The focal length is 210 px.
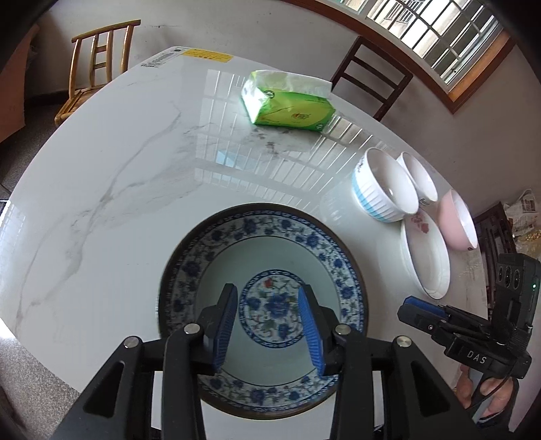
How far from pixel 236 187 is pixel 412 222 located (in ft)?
1.049

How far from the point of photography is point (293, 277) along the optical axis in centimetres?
20.0

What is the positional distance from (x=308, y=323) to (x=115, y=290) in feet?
0.555

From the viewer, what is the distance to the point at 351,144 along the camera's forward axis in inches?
14.30

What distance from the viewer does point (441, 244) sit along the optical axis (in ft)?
1.022

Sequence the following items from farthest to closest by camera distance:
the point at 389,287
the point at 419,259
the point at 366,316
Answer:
the point at 419,259
the point at 389,287
the point at 366,316

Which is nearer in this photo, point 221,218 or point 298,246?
point 221,218

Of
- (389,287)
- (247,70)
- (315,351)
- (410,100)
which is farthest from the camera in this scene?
(410,100)

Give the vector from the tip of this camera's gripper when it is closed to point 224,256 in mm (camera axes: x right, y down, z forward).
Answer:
(-38, -14, 53)

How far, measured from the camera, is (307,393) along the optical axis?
0.145 meters

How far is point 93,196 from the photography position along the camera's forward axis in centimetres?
16.9

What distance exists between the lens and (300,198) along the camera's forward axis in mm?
256

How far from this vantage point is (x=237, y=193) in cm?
23.0

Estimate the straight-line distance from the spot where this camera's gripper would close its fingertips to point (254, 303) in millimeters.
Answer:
56

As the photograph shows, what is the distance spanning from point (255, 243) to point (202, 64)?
1.461 ft

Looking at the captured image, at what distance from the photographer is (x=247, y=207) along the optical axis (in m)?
0.193

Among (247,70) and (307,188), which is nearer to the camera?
(307,188)

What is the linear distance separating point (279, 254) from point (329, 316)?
0.394 ft

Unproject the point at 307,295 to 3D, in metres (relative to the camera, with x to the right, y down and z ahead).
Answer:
(0.021, 0.032, 0.102)

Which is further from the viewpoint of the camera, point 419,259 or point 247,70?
point 247,70

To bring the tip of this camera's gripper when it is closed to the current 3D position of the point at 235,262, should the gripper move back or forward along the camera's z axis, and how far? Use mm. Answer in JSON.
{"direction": "forward", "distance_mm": 56}

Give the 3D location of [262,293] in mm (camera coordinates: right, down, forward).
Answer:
(-4, 55, 184)

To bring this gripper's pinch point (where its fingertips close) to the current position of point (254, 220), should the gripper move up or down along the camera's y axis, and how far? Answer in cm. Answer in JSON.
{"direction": "up", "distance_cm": 4.8}

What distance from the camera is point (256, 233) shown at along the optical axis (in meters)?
0.199

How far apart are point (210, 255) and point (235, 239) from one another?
0.028 meters

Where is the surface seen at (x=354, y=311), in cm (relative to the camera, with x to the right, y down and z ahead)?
(9.2, 8.2, 19.3)

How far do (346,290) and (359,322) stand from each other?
38mm
